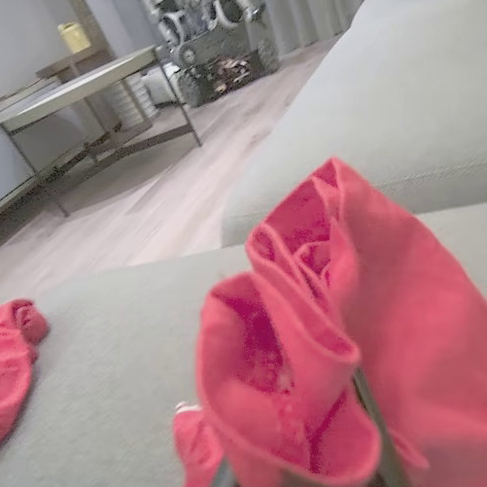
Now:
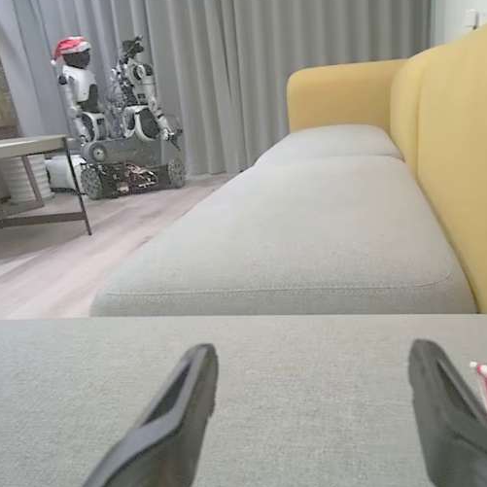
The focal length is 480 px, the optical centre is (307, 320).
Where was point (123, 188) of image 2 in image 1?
[220, 87]
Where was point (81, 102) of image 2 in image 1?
[159, 4]
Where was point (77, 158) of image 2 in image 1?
[170, 67]
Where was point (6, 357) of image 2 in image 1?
[156, 310]
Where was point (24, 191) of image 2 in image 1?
[132, 114]
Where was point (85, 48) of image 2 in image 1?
out of view
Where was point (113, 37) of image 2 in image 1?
out of view
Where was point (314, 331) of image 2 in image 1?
[479, 233]
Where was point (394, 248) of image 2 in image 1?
out of view
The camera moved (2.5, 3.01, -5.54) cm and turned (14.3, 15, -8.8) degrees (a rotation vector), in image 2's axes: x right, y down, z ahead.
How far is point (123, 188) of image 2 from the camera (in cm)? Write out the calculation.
Same point in image 1: (220, 87)
Lens distortion: small
Without the rotation = (220, 87) rotated by (-14.3, -15, 8.8) degrees = (124, 191)
Disparity in y = 191 − 188 = 3 px, too small to triangulate
Estimated depth ≈ 329.3 cm
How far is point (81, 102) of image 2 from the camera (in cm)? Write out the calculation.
Same point in image 1: (159, 4)
Lens distortion: too large to triangulate
Estimated depth ≈ 342.6 cm
